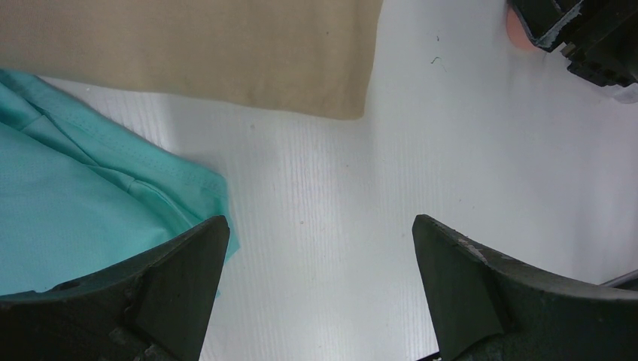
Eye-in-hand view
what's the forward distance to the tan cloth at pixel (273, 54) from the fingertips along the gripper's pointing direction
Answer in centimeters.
12.2
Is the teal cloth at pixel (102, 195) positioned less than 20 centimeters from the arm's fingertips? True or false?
true
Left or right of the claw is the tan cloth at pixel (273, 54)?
left
